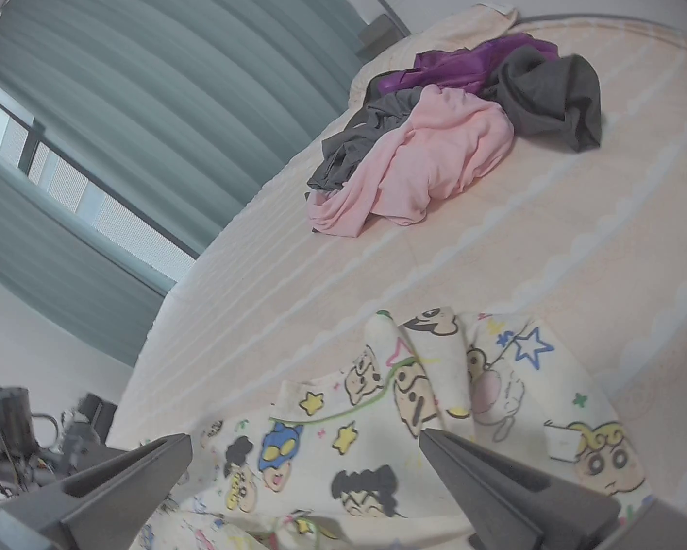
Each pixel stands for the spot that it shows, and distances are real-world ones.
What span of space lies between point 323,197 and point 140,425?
0.669 metres

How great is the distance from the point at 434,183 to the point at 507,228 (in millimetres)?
85

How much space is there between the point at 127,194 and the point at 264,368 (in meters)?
1.700

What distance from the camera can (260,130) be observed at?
1.284m

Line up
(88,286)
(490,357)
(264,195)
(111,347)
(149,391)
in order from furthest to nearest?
(111,347), (88,286), (264,195), (149,391), (490,357)

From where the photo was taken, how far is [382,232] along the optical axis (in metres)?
0.306

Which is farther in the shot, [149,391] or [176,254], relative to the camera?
[176,254]

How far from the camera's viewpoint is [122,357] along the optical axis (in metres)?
1.779

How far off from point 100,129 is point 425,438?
1920 millimetres

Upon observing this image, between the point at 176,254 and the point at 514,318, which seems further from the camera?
the point at 176,254

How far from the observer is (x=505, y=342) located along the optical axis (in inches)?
5.75

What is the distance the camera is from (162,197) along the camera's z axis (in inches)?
51.61

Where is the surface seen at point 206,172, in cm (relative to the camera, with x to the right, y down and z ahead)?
(-78.1, -63.5, 131.5)

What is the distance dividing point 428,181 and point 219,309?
1.566 feet

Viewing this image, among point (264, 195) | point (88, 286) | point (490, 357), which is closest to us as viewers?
point (490, 357)

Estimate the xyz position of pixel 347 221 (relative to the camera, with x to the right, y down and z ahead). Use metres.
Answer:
(0.007, -0.072, 0.339)

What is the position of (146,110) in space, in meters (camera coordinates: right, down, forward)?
(-1.032, -0.978, 1.020)

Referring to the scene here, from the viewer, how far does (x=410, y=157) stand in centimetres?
26.0

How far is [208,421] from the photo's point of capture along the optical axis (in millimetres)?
275

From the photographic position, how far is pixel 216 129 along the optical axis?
1211mm

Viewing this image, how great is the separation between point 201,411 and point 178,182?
1488 mm

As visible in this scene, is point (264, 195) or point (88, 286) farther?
point (88, 286)

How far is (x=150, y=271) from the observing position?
150.3 centimetres
